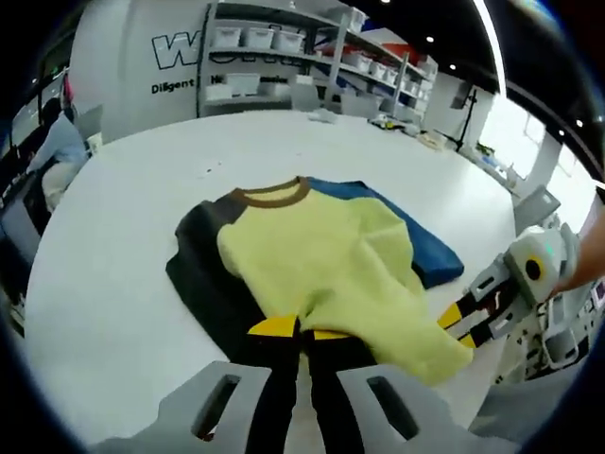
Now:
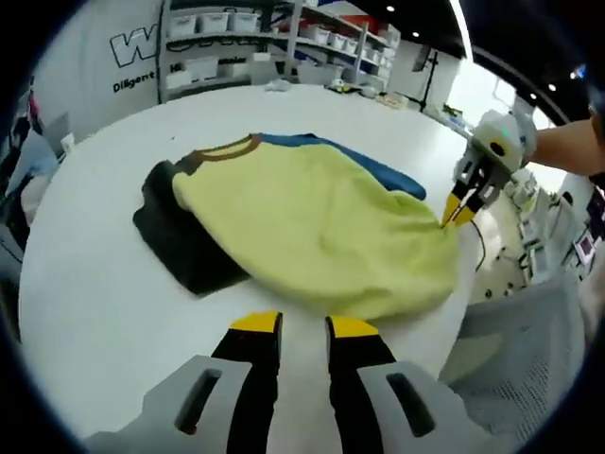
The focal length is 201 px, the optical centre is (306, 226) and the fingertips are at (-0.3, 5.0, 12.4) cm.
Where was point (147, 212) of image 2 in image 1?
[183, 263]
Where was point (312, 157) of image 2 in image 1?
[362, 214]
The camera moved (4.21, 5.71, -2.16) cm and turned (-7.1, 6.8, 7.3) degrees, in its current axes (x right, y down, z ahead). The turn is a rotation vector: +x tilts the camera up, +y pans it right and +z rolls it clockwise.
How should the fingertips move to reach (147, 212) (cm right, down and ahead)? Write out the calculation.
Same point in image 1: (183, 263)
Lens distortion: too large to triangulate
Estimated depth ≈ 19.0 cm
Right of the camera ≈ -19.5 cm
Down from the camera ≈ -1.7 cm
From the fingertips = (right, down, depth) − fingertips = (-19.5, -1.7, 19.0) − (-0.3, 5.0, 12.4) = (-19.2, -6.7, 6.6) cm
Between the fingers? no
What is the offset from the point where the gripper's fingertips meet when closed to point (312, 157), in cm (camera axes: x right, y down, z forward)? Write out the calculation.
Same point in image 1: (362, 214)
Lens distortion: too large to triangulate
Estimated depth ≈ 33.0 cm
Right of the camera ≈ 1.0 cm
Down from the camera ≈ -11.8 cm
From the fingertips = (right, down, depth) − fingertips = (1.0, -11.8, 33.0) − (-0.3, 5.0, 12.4) = (1.3, -16.8, 20.6) cm
Between the fingers? no
